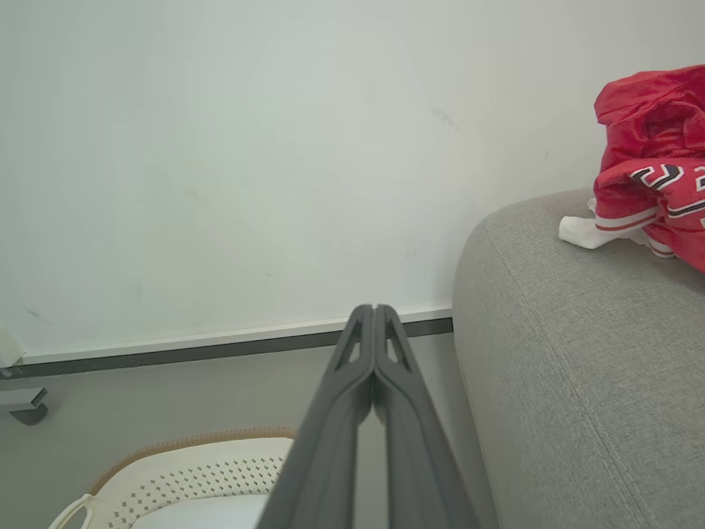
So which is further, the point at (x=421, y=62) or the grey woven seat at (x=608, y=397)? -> the point at (x=421, y=62)
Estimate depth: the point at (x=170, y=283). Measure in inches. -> ~29.2 inches
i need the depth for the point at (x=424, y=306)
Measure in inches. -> ~28.9 inches
